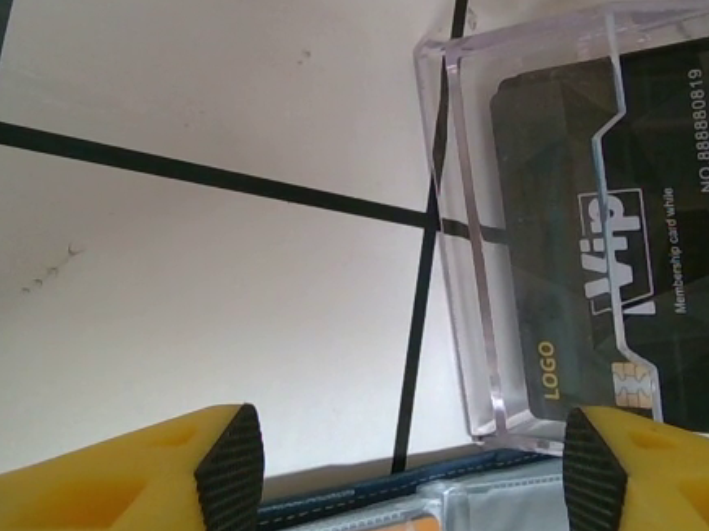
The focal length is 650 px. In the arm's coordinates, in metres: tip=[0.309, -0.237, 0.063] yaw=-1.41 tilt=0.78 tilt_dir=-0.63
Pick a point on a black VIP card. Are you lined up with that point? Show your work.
Black VIP card: pixel (675, 229)
Spot straight below the gripper: (265, 372)
Gap right in the image ≈ 0.073 m
Gap up in the image ≈ 0.031 m
Image right, in the arm's axes = (cos(yaw), sin(yaw)) = (cos(-1.41), sin(-1.41)) = (0.160, -0.987)
Image up, in the arm's axes = (-sin(yaw), cos(yaw)) = (0.987, 0.160)
Move = gap right × image right + gap up × image up = 0.073 × (0.160, -0.987) + 0.031 × (0.987, 0.160) = (0.042, -0.067) m
New position = tip + move = (0.309, -0.237) + (0.042, -0.067) = (0.351, -0.304) m
Distance to move = √(0.042² + (-0.067)²) = 0.079 m
Lined up (within 0.02 m)? 0.079 ≥ 0.02, so no
